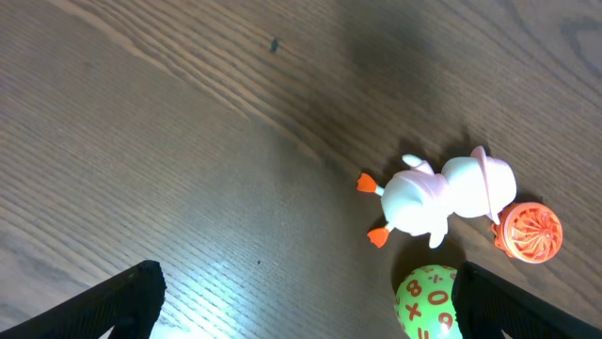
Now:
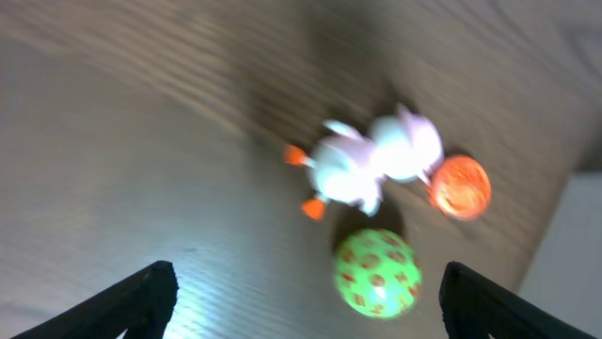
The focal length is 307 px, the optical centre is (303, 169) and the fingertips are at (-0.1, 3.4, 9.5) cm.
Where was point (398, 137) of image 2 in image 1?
[474, 178]
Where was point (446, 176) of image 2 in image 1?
[517, 220]
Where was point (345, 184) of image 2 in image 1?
[416, 217]
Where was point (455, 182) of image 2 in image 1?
[526, 227]
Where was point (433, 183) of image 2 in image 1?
[502, 225]
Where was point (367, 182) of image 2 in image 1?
[438, 218]
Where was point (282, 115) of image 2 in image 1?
[356, 143]
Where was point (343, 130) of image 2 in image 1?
[419, 165]
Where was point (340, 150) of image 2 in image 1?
[417, 185]
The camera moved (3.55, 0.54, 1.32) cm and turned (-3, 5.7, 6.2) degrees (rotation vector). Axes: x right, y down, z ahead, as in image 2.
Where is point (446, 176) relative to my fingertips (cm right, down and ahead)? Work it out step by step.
Match in image 1: (517, 220)
Lens distortion: small
With the camera's turn undone = (517, 220) rotated by (3, -5.7, -6.2) degrees = (477, 181)
Parallax in x = 477 − 446 = 31 px
Pixels from centre = 477 − 303 = 174 px
Depth = (focal length × move right − pixels from centre × move ahead) ÷ parallax = (307 × 3.55 − 174 × 1.32) ÷ 31 = (1089.85 − 229.68) ÷ 31 = 860.17 ÷ 31 = 27.7 cm
Right of the camera = (x − centre x) × depth ÷ focal length = (446 − 303) × 27.7 ÷ 307 = 12.9 cm
Down from the camera = (y − centre y) × depth ÷ focal length = (176 − 169) × 27.7 ÷ 307 = 0.6 cm
Offset = (right, down, depth) − fingertips = (12.9, 0.6, 27.7) − (-0.1, 3.4, 9.5) = (13.0, -2.8, 18.2) cm
Between the fingers? no
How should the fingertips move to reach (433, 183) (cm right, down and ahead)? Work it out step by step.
Match in image 1: (502, 225)
Lens distortion: small, but the parallax is too slight for a reliable depth
Depth ≈ 27.1 cm
Right of the camera = (x − centre x) × depth ÷ focal length = (433 − 303) × 27.1 ÷ 307 = 11.5 cm
Down from the camera = (y − centre y) × depth ÷ focal length = (183 − 169) × 27.1 ÷ 307 = 1.2 cm
Offset = (right, down, depth) − fingertips = (11.5, 1.2, 27.1) − (-0.1, 3.4, 9.5) = (11.6, -2.2, 17.6) cm
Between the fingers? no
